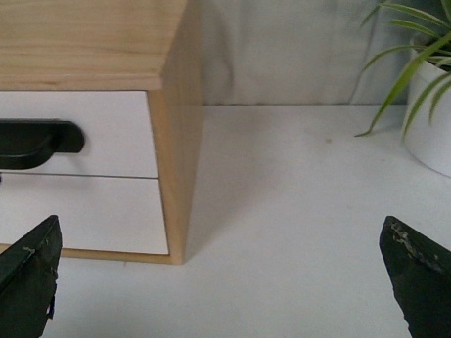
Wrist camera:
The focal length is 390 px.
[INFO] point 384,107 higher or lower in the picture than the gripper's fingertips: higher
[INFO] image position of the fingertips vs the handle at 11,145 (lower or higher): lower
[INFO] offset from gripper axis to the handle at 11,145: 13.1 cm to the left, then 7.6 cm down
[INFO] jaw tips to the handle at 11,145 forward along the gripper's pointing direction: 16.5 cm
